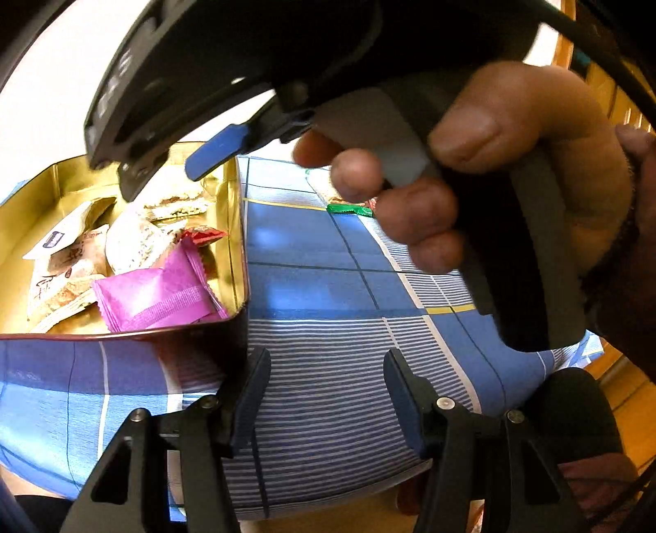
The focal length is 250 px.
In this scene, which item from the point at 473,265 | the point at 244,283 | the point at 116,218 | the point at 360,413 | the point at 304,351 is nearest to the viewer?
the point at 473,265

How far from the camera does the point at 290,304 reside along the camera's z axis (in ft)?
0.522

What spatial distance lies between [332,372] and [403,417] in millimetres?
55

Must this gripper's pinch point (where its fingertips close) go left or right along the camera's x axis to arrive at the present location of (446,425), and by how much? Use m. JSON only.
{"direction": "right", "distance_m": 0.039}

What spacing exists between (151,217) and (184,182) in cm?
4.4

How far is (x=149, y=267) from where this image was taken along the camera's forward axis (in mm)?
111

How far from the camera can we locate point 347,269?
20.3cm

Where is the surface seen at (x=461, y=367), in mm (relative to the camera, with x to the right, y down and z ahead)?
(97, 58, 155)

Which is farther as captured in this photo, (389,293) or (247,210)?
(247,210)

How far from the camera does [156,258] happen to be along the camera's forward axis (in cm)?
11.2

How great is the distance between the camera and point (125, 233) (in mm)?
118

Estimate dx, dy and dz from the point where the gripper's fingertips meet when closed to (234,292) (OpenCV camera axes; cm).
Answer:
(-5.5, -3.1, 1.6)

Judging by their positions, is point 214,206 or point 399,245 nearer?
point 214,206

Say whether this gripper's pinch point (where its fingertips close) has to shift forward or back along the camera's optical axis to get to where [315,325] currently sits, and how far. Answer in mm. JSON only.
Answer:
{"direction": "forward", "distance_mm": 22}

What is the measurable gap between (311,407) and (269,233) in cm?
14.9

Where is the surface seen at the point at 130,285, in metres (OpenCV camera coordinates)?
(-0.091, -0.001, 0.092)

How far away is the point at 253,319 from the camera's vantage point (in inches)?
5.60

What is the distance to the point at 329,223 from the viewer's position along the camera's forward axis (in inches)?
10.01

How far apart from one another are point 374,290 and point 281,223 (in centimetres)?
10.8

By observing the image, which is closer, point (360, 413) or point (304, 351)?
point (360, 413)

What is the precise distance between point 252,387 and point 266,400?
0.030m

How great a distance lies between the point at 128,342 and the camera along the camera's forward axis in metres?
0.064

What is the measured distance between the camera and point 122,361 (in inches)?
2.70

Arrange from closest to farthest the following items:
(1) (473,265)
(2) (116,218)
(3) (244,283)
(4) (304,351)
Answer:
(1) (473,265)
(3) (244,283)
(4) (304,351)
(2) (116,218)

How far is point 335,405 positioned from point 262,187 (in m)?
0.254

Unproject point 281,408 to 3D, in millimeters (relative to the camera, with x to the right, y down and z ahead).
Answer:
(-21, 59, 109)

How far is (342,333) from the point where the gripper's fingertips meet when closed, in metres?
0.026
